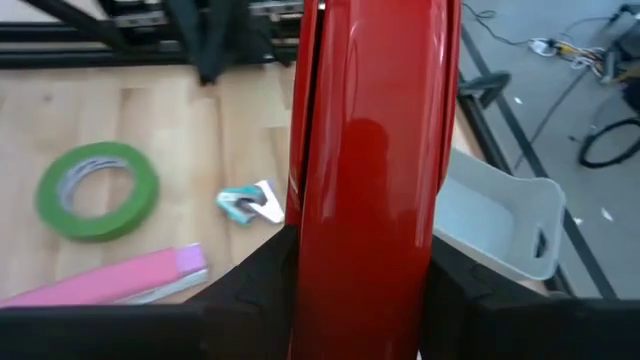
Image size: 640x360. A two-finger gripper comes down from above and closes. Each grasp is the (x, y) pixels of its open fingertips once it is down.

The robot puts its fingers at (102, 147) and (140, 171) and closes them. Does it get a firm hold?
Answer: No

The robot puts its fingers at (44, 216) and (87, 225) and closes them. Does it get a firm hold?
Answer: No

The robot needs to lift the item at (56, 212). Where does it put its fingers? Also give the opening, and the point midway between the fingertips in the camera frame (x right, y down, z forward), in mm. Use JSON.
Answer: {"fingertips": [[45, 236], [85, 206]], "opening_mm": 48, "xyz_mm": [-284, 44, 363]}

